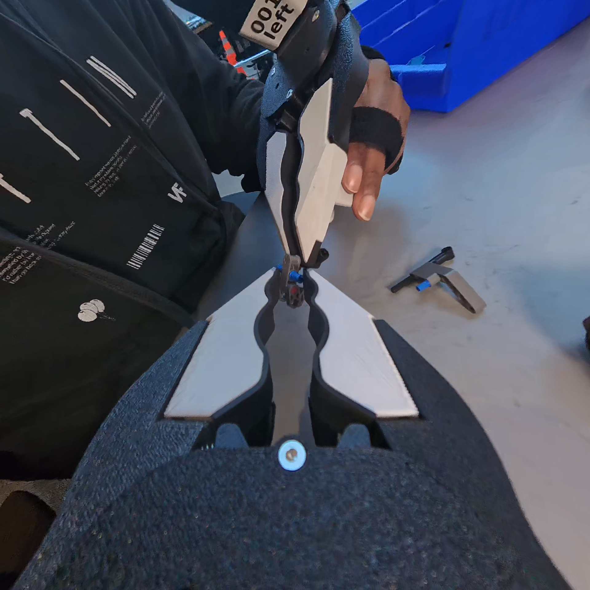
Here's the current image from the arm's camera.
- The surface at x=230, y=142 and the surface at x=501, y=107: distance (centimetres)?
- 32.0 centimetres
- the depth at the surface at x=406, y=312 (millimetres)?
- 180 millimetres
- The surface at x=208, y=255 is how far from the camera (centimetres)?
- 27.1 centimetres
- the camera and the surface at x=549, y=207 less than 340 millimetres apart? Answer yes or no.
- Yes
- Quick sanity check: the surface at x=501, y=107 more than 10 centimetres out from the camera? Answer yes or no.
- Yes
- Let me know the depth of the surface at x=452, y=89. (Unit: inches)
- 11.1 inches
